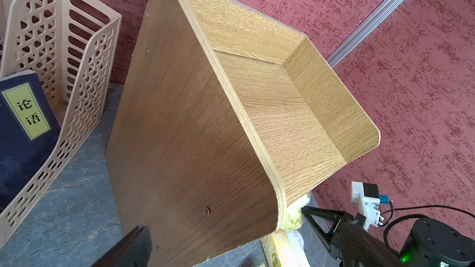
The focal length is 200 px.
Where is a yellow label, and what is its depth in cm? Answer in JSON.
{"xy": [19, 95], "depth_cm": 29.1}
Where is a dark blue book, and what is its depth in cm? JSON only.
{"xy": [11, 127], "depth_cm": 29.7}
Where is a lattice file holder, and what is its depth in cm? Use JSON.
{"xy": [34, 25], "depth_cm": 28.3}
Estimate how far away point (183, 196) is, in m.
0.213
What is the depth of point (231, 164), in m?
0.155
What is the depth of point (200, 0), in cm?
26.2
